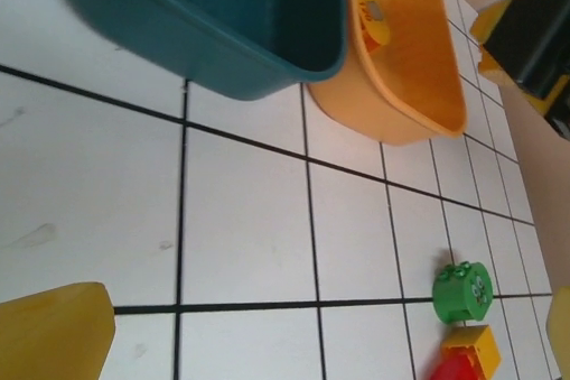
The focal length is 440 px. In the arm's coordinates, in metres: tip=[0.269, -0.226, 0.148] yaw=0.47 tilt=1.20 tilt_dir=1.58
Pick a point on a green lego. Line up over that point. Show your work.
Green lego: pixel (464, 285)
Spot straight below the gripper: (63, 348)
Offset right in the image ≈ 0.292 m
Offset up in the image ≈ 0.068 m
Image right, in the arm's axes = (cos(yaw), sin(yaw)) = (cos(0.47), sin(0.47)) = (0.892, 0.453)
Image up, in the arm's axes = (-sin(yaw), cos(yaw)) = (-0.453, 0.892)
Move = offset right * image right + offset up * image up = 0.292 * (0.892, 0.453) + 0.068 * (-0.453, 0.892) = (0.230, 0.193) m
Goal = tip + move = (0.269, -0.226) + (0.230, 0.193) = (0.499, -0.033) m
Distance to move = sqrt(0.230^2 + 0.193^2) = 0.300 m
Lined up to begin with (within 0.02 m)? 0.300 >= 0.02, so no
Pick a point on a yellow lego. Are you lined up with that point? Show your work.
Yellow lego: pixel (474, 341)
Spot straight below the gripper: (63, 348)
Offset right in the image ≈ 0.300 m
Offset up in the image ≈ 0.026 m
Image right, in the arm's axes = (cos(yaw), sin(yaw)) = (cos(0.47), sin(0.47)) = (0.892, 0.453)
Image up, in the arm's axes = (-sin(yaw), cos(yaw)) = (-0.453, 0.892)
Move = offset right * image right + offset up * image up = 0.300 * (0.892, 0.453) + 0.026 * (-0.453, 0.892) = (0.256, 0.159) m
Goal = tip + move = (0.269, -0.226) + (0.256, 0.159) = (0.525, -0.067) m
Distance to move = sqrt(0.256^2 + 0.159^2) = 0.301 m
Lined up (within 0.02 m)? 0.301 >= 0.02, so no
